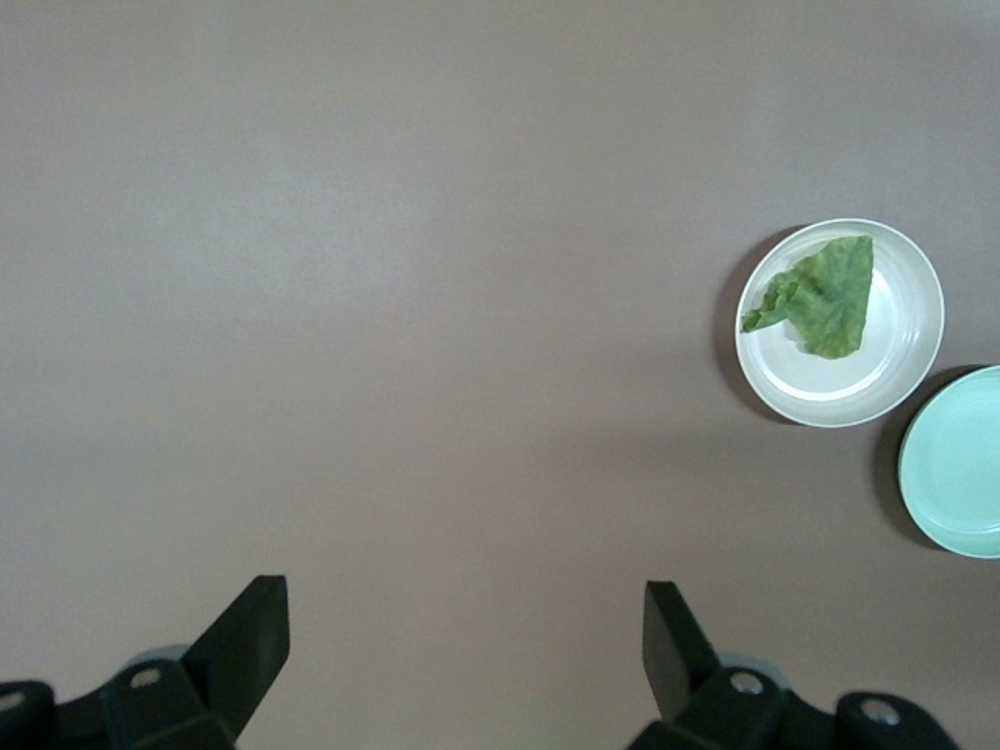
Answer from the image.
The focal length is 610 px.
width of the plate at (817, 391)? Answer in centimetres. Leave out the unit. 20
